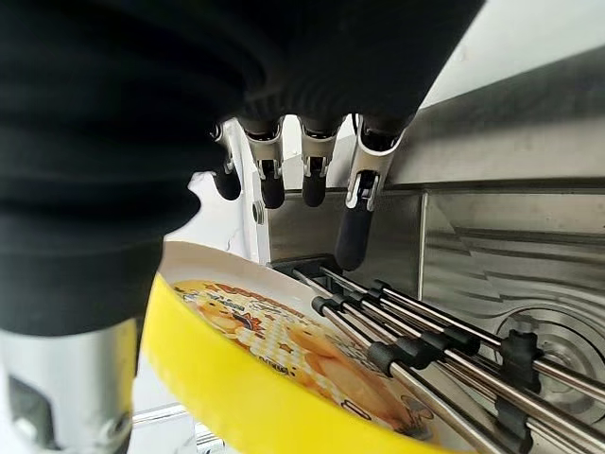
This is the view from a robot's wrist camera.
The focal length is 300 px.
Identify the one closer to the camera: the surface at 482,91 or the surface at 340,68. Should be the surface at 340,68.
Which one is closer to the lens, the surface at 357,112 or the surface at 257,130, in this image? It looks like the surface at 357,112 is nearer.
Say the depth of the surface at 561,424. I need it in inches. Close to 3.8 inches.
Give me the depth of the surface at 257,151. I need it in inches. Estimated at 5.8 inches.
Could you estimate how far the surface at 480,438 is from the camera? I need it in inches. Roughly 4.1 inches from the viewpoint.
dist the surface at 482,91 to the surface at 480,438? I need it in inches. Straight line: 4.9 inches.
